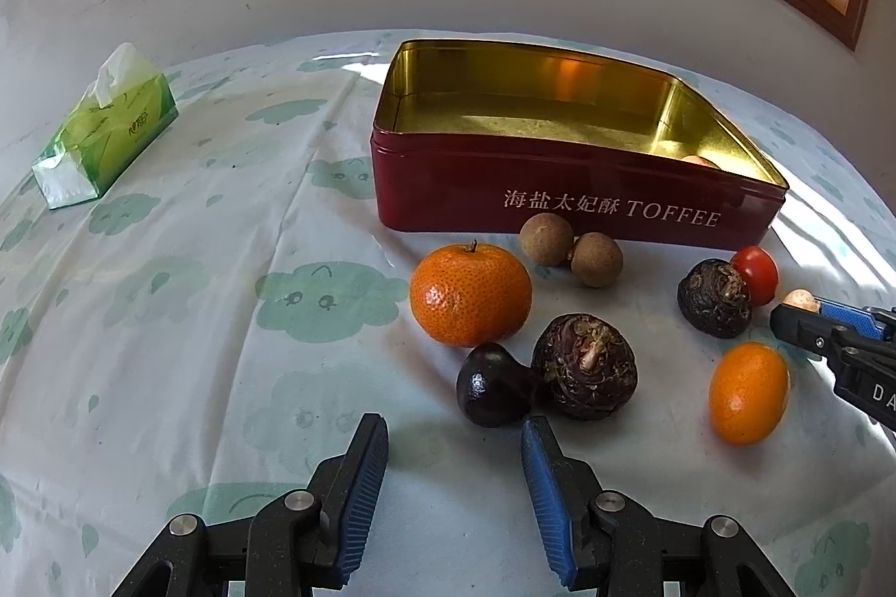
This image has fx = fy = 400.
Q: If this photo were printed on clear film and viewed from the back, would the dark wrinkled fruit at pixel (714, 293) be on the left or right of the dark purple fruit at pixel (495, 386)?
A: left
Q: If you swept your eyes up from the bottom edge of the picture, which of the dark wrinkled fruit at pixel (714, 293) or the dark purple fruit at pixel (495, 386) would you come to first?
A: the dark purple fruit
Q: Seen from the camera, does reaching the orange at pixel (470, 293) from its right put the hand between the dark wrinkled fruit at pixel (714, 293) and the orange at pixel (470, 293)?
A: yes
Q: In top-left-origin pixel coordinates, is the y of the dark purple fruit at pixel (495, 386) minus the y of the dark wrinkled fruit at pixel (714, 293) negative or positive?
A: positive
